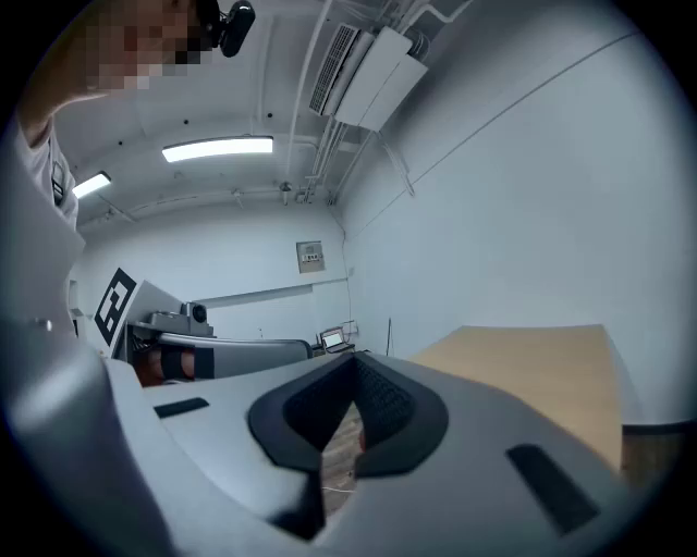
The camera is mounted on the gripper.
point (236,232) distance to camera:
2399 mm
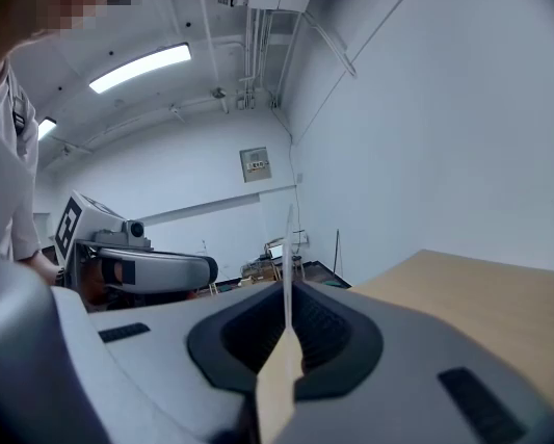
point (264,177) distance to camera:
2508 mm
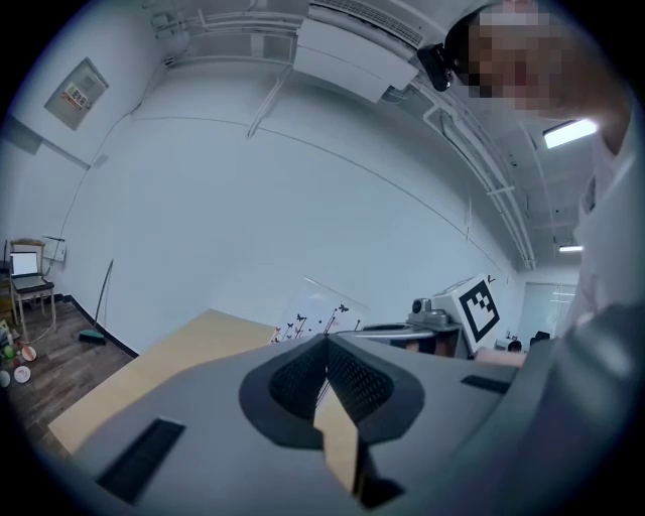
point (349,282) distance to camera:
1066 mm
